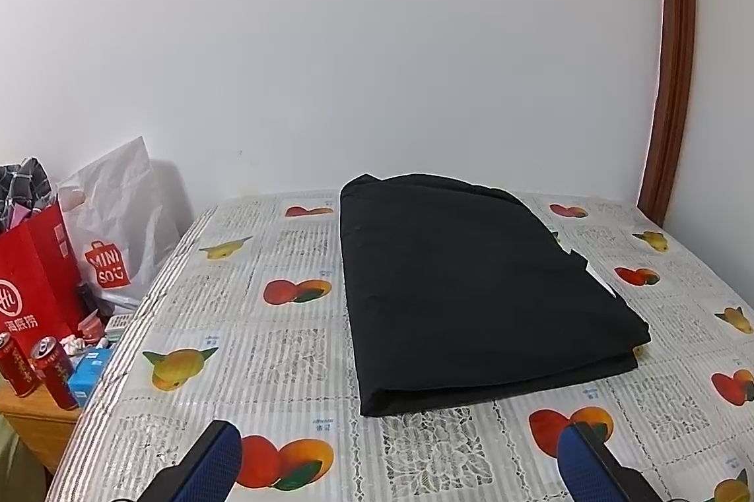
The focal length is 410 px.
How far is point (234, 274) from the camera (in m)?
0.514
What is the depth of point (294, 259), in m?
0.547
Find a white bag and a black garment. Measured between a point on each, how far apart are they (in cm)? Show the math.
White bag: at (121, 227), depth ≈ 60.6 cm
Black garment: at (466, 301), depth ≈ 38.9 cm
Gap across the image ≈ 59.2 cm
Depth gap = 60.6 - 38.9 = 21.7 cm
Total distance = √(gap across the image² + depth gap²) = √(59.2² + 21.7²) = 63.1 cm
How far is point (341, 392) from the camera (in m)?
0.353
